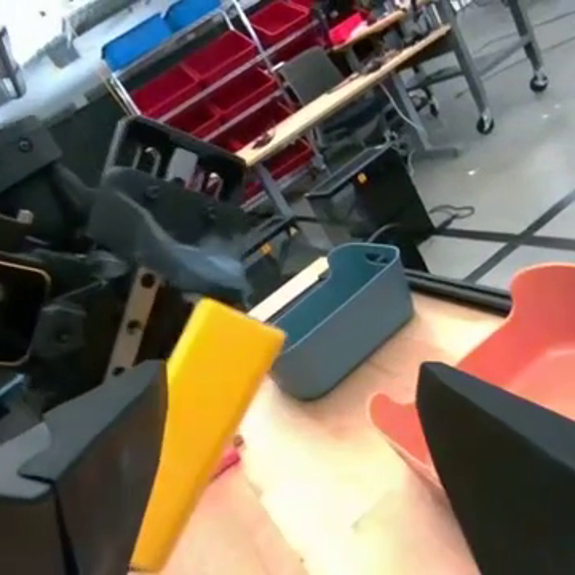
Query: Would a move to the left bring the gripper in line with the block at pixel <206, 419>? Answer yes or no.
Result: yes
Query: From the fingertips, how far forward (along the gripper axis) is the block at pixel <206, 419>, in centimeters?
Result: Approximately 1.9 centimeters.
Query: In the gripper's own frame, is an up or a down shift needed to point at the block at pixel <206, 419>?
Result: Down.
